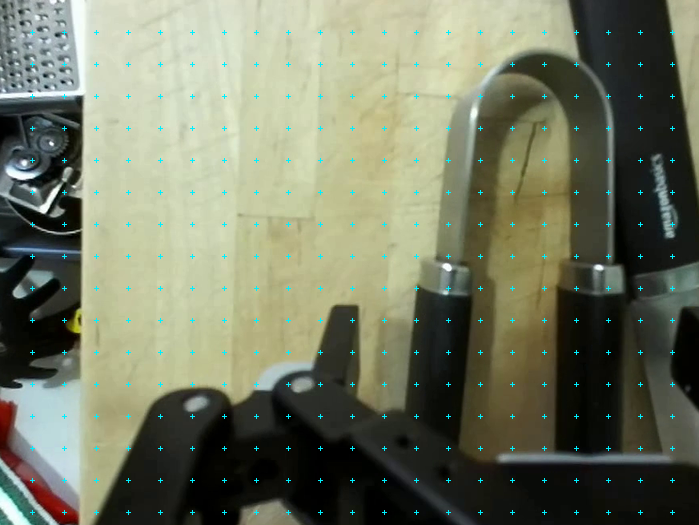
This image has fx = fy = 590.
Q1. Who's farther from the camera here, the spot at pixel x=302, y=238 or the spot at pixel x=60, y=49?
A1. The spot at pixel x=60, y=49

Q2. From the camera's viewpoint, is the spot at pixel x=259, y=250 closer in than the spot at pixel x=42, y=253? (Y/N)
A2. Y

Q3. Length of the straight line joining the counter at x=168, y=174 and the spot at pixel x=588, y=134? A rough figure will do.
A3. Approx. 125 mm

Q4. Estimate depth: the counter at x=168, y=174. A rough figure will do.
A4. Approx. 179 mm

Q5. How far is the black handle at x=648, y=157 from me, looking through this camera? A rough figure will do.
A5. Approx. 165 mm

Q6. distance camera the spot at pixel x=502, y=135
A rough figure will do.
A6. Approx. 179 mm

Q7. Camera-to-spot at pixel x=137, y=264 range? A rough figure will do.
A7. Approx. 181 mm

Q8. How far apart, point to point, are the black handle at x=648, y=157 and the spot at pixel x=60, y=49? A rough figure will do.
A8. Approx. 250 mm

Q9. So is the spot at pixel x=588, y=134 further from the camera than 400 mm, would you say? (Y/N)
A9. N

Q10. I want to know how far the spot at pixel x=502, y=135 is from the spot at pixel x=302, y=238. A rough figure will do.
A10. Approx. 70 mm

